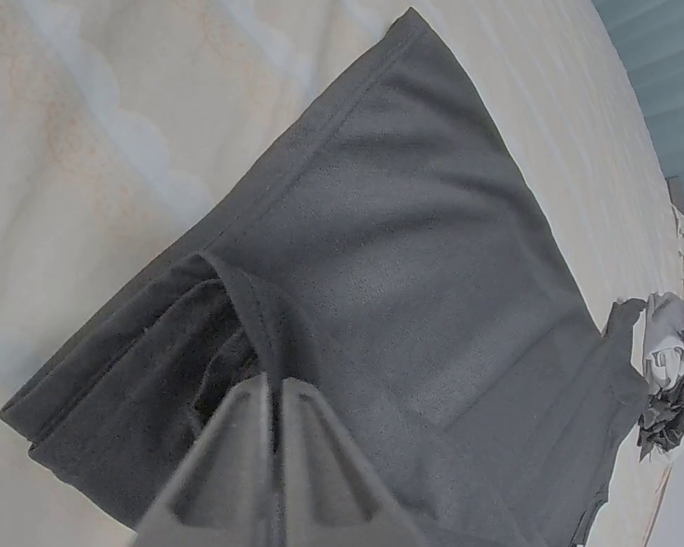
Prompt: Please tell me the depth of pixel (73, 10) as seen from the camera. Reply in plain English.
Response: Pixel (73, 10) sits 85 millimeters from the camera.

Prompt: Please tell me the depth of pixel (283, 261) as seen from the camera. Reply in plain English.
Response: Pixel (283, 261) sits 134 millimeters from the camera.

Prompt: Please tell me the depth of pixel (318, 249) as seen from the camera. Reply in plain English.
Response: Pixel (318, 249) sits 143 millimeters from the camera.

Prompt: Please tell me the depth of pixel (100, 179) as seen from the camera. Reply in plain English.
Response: Pixel (100, 179) sits 99 millimeters from the camera.

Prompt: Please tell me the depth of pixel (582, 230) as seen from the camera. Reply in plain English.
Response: Pixel (582, 230) sits 363 millimeters from the camera.

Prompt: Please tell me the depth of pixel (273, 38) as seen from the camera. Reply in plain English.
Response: Pixel (273, 38) sits 139 millimeters from the camera.

